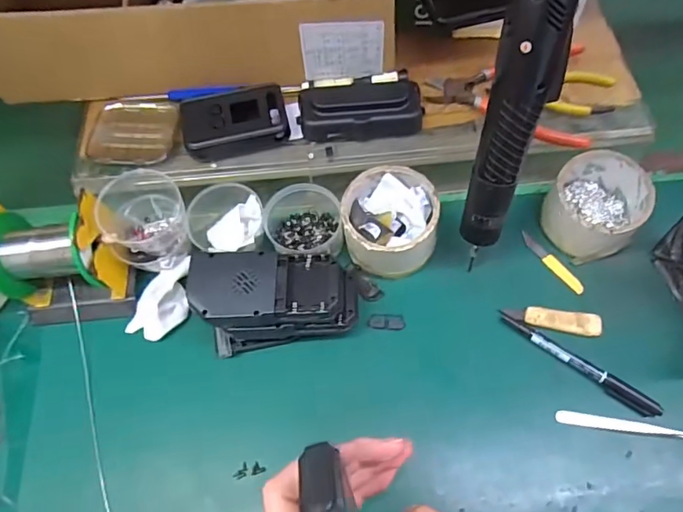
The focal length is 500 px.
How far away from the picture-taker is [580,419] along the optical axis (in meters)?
0.373

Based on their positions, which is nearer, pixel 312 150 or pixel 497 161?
pixel 497 161

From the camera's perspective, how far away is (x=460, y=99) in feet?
1.486

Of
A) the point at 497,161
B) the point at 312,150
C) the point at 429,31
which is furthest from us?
the point at 429,31

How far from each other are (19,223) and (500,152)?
389 mm

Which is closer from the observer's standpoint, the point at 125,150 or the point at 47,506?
the point at 47,506

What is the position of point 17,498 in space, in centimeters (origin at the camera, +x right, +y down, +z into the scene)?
(-23.6, 17.9, 39.1)

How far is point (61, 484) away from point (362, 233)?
293 millimetres

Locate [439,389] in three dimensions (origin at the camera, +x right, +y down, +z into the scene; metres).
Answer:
(0.082, 0.109, 0.405)

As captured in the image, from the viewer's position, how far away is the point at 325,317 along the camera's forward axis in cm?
39.2

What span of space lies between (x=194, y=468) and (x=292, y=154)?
268mm

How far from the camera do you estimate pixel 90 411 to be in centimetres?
41.9

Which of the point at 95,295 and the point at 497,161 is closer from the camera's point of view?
the point at 497,161

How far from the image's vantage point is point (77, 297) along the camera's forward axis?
456 mm

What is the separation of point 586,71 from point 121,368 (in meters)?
0.486

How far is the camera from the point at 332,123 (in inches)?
17.38

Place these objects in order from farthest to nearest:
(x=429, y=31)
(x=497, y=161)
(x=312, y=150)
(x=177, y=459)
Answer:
1. (x=429, y=31)
2. (x=312, y=150)
3. (x=177, y=459)
4. (x=497, y=161)

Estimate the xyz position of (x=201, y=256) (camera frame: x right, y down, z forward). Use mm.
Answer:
(-107, 0, 409)

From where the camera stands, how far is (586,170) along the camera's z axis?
1.455 ft

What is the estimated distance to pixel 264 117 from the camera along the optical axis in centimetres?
44.9

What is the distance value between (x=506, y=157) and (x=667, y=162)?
257 millimetres

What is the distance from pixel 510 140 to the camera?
0.338 meters

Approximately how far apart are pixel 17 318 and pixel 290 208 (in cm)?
25.3
